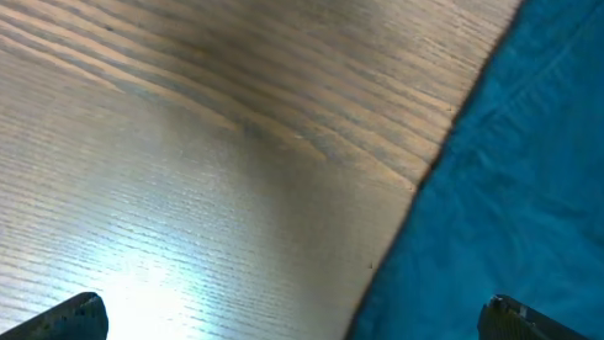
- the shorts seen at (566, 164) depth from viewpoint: 32.4 cm.
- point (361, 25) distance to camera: 28.0 cm.
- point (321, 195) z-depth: 27.3 cm.
